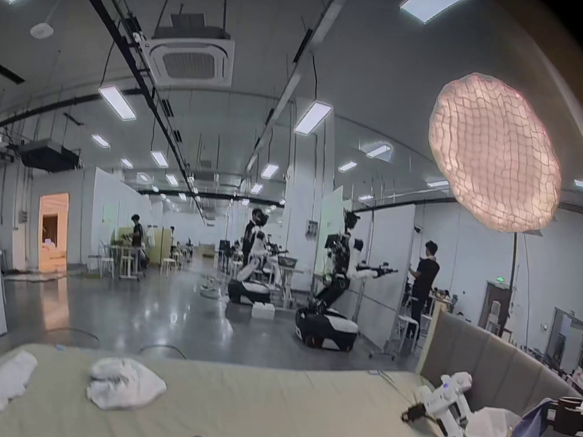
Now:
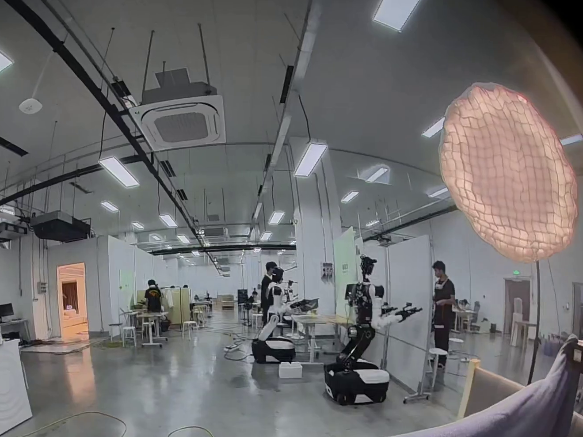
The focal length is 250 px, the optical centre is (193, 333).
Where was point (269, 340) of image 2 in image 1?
[245, 281]
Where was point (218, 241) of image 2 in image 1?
[207, 186]
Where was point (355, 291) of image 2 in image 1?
[335, 242]
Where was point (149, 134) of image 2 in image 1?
[155, 68]
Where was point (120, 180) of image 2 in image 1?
[117, 111]
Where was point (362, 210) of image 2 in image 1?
[357, 183]
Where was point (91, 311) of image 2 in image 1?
[71, 243]
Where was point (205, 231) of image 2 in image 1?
[195, 176]
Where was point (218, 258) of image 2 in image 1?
[204, 206]
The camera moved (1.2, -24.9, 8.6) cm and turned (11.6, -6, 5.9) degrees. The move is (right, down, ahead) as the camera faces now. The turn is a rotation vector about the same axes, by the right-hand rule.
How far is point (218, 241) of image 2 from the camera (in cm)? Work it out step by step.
In image 1: (207, 186)
Lens distortion: too large to triangulate
Depth ≈ 722.9 cm
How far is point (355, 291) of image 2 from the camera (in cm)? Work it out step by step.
In image 1: (335, 242)
Lens distortion: too large to triangulate
Depth ≈ 221.1 cm
